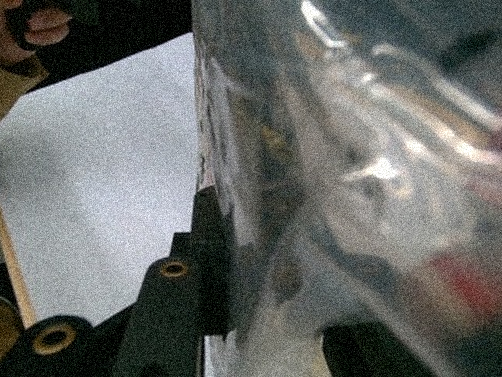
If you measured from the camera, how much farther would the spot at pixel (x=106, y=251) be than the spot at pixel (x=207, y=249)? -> Approximately 27.0 cm
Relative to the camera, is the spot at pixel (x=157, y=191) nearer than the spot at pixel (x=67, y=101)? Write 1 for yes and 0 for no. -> 1
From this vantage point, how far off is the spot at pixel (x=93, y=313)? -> Approximately 31.1 cm
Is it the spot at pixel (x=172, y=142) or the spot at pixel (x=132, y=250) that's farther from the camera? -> The spot at pixel (x=172, y=142)
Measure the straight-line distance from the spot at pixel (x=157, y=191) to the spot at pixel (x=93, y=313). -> Approximately 15.4 cm
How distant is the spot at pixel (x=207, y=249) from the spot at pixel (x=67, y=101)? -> Approximately 53.0 cm
